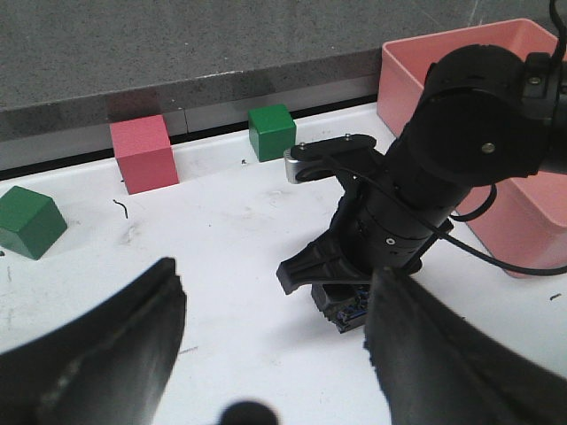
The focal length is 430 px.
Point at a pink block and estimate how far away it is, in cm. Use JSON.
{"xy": [140, 141], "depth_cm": 48.3}
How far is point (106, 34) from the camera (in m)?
0.57
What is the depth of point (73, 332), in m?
0.07
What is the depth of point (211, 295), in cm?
42.5
